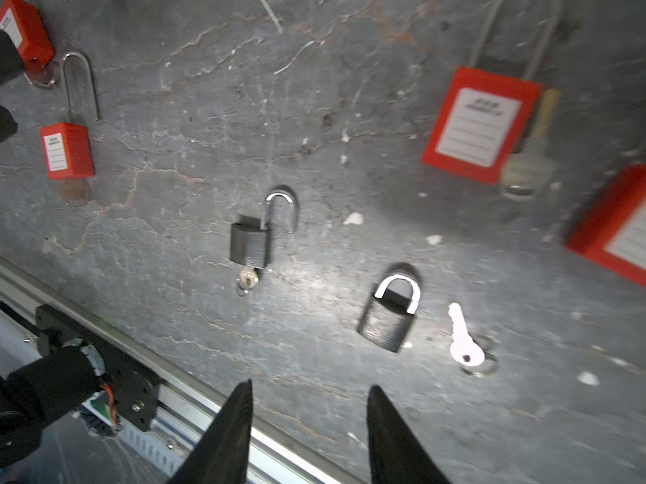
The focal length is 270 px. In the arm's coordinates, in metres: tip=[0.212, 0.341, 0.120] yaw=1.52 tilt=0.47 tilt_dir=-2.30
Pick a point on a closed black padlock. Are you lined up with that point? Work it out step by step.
Closed black padlock: at (389, 323)
Spot straight below the gripper: (363, 290)
Gap right in the picture: about 0.020 m
Gap up in the picture: about -0.015 m
Picture right, in the arm's axes = (cos(yaw), sin(yaw)) = (cos(1.52), sin(1.52)) = (0.051, 0.999)
Picture up, in the arm's axes = (-sin(yaw), cos(yaw)) = (-0.999, 0.051)
Move = gap right * picture right + gap up * picture up = 0.020 * (0.051, 0.999) + (-0.015) * (-0.999, 0.051) = (0.016, 0.019) m
Goal = tip + move = (0.212, 0.341) + (0.016, 0.019) = (0.228, 0.360) m
Distance to move = sqrt(0.016^2 + 0.019^2) = 0.025 m
Lined up (within 0.02 m)? 0.025 >= 0.02, so no
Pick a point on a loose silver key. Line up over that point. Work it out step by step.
Loose silver key: at (462, 339)
Spot straight below the gripper: (363, 290)
Gap right in the picture: about 0.065 m
Gap up in the picture: about -0.023 m
Picture right, in the arm's axes = (cos(yaw), sin(yaw)) = (cos(1.52), sin(1.52)) = (0.051, 0.999)
Picture up, in the arm's axes = (-sin(yaw), cos(yaw)) = (-0.999, 0.051)
Move = gap right * picture right + gap up * picture up = 0.065 * (0.051, 0.999) + (-0.023) * (-0.999, 0.051) = (0.026, 0.064) m
Goal = tip + move = (0.212, 0.341) + (0.026, 0.064) = (0.238, 0.405) m
Distance to move = sqrt(0.026^2 + 0.064^2) = 0.069 m
Lined up before the move (within 0.02 m)? 0.069 >= 0.02, so no
